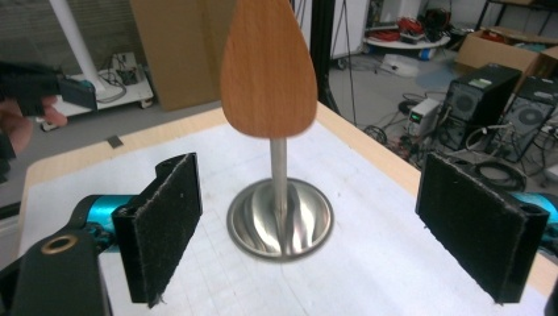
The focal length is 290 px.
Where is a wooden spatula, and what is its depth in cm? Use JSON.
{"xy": [267, 75], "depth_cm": 21.1}
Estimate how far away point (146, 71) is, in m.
2.203
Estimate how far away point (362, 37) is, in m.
2.410
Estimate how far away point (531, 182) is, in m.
1.324
